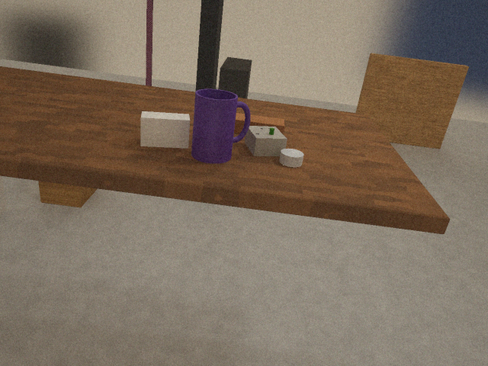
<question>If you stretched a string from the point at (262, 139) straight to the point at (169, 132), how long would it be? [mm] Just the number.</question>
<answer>164</answer>
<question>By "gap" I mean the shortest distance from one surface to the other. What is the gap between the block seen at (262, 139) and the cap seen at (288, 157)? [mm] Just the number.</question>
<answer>8</answer>
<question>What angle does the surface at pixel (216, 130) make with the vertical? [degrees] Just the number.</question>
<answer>0</answer>
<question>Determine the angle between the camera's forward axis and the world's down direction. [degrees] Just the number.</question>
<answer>64</answer>
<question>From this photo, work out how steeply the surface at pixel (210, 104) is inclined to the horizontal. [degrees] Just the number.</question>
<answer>90</answer>
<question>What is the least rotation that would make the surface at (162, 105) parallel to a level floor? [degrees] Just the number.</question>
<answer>0</answer>
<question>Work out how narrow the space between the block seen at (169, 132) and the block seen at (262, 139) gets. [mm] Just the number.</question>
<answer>111</answer>
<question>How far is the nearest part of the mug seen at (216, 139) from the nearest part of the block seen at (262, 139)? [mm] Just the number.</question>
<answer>13</answer>
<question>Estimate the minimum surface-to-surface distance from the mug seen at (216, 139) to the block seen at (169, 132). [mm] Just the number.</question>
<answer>13</answer>
